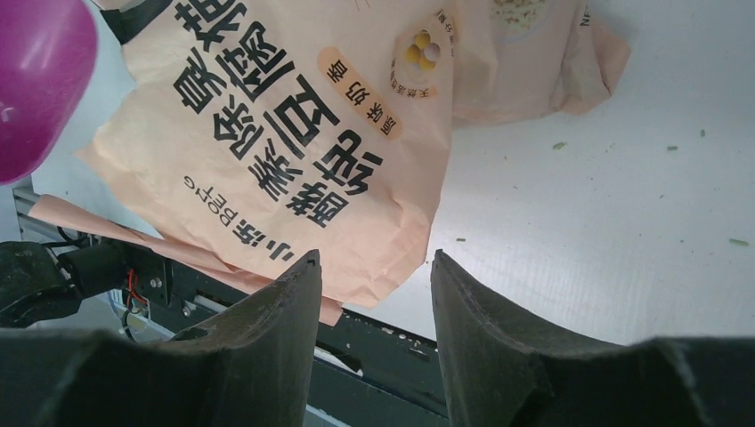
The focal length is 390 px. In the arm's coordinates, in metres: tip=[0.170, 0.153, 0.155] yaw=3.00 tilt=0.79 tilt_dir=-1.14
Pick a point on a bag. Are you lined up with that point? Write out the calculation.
Bag: pixel (271, 147)
Where the gripper would land if lowered straight down: (419, 229)
Offset right in the picture ≈ -0.059 m
Offset up in the picture ≈ 0.039 m
Picture right, in the arm's axes = (cos(yaw), sin(yaw)) = (cos(3.00), sin(3.00)) = (-0.990, 0.141)
Picture up, in the arm's axes = (-sin(yaw), cos(yaw)) = (-0.141, -0.990)
Move = offset right × picture right + offset up × picture up = -0.059 × (-0.990, 0.141) + 0.039 × (-0.141, -0.990) = (0.053, -0.047) m
New position = tip + move = (0.170, 0.153) + (0.053, -0.047) = (0.223, 0.106) m
Length of the move = √(0.053² + (-0.047)²) = 0.071 m
Lined up (within 0.02 m)? 0.071 ≥ 0.02, so no
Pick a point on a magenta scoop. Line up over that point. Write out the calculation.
Magenta scoop: pixel (48, 30)
Where the gripper would land if lowered straight down: (419, 229)
Offset right in the picture ≈ -0.197 m
Offset up in the picture ≈ 0.097 m
Picture right, in the arm's axes = (cos(yaw), sin(yaw)) = (cos(3.00), sin(3.00)) = (-0.990, 0.141)
Picture up, in the arm's axes = (-sin(yaw), cos(yaw)) = (-0.141, -0.990)
Move = offset right × picture right + offset up × picture up = -0.197 × (-0.990, 0.141) + 0.097 × (-0.141, -0.990) = (0.181, -0.124) m
New position = tip + move = (0.170, 0.153) + (0.181, -0.124) = (0.351, 0.029) m
Length of the move = √(0.181² + (-0.124)²) = 0.219 m
Already lined up (within 0.02 m)? 0.219 ≥ 0.02, so no
